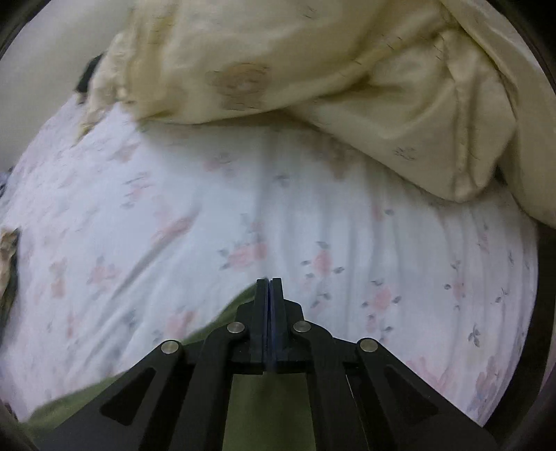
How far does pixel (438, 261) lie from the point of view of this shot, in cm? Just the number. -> 15
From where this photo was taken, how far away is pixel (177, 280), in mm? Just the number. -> 180
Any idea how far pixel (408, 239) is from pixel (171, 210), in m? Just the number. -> 0.23
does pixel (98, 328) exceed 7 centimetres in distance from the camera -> yep
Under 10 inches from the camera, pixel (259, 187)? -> yep
